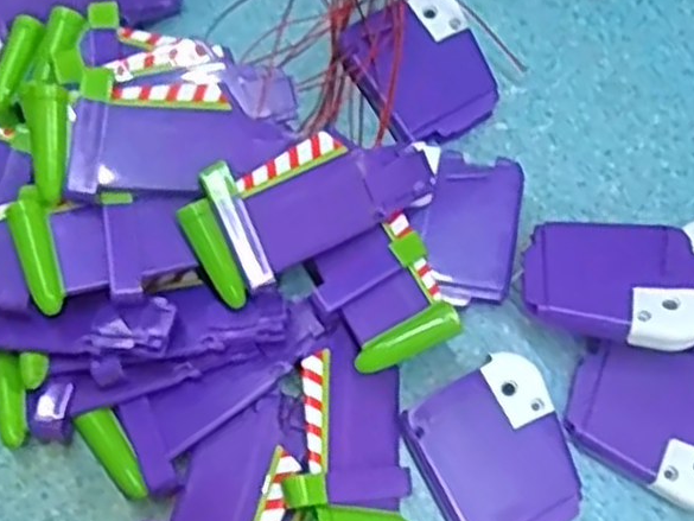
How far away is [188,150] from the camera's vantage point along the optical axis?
29.5cm

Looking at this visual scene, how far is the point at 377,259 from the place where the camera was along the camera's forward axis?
11.93 inches

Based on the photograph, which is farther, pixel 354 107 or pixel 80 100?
pixel 354 107

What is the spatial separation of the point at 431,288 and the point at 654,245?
84mm

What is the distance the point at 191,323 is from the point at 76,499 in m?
0.073

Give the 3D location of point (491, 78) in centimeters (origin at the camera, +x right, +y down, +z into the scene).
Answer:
(5.9, -7.4, 34.5)

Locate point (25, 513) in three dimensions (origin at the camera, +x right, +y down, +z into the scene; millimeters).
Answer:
(-109, 86, 295)

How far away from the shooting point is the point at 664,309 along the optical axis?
0.930ft

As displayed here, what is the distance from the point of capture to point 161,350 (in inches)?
11.38

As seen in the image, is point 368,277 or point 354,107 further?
point 354,107

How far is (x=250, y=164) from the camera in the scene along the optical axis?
11.67 inches

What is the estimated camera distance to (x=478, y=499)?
286 millimetres

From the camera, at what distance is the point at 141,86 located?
0.295 m

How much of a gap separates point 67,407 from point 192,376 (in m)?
0.042

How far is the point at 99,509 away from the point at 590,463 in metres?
0.173

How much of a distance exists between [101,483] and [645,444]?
191 millimetres

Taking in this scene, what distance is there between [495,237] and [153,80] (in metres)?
0.133

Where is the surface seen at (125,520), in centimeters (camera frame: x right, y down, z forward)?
(-7.6, 9.0, 29.6)

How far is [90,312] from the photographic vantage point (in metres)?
0.290

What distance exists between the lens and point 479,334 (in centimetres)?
31.6

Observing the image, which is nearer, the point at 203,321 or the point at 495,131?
the point at 203,321
